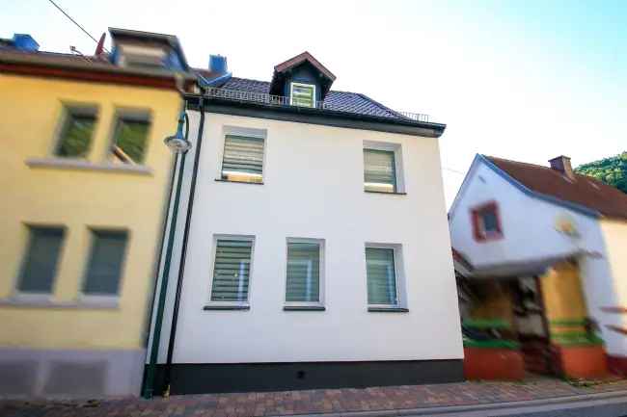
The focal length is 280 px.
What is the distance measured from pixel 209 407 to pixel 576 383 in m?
8.11

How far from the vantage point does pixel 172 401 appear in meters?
5.20

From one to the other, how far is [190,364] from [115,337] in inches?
63.2

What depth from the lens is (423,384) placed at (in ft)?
20.5

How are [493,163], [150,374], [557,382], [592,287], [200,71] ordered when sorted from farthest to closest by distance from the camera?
1. [493,163]
2. [200,71]
3. [592,287]
4. [557,382]
5. [150,374]

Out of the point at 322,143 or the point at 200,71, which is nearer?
the point at 322,143

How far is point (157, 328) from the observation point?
554cm

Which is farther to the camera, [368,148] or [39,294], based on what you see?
[368,148]

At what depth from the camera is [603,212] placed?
8.76 metres

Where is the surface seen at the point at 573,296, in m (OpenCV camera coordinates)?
(7.37, 2.49, 7.98)

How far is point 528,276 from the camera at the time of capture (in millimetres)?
8125

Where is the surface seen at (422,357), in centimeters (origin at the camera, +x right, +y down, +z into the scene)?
(248, 339, 639)

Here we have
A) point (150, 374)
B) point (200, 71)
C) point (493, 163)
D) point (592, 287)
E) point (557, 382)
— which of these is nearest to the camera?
point (150, 374)

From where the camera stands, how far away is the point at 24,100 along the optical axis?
22.1ft

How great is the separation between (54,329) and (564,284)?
12.5 meters

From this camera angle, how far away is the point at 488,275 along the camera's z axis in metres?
9.13

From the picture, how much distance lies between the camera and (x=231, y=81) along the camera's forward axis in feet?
34.8

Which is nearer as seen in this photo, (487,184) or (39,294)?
(39,294)

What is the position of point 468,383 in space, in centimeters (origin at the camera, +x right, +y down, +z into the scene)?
(348, 395, 633)

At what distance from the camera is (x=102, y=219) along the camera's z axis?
615 cm

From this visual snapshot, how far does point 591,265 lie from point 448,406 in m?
6.68

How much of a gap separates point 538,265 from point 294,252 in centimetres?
744

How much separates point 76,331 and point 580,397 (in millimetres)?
10195
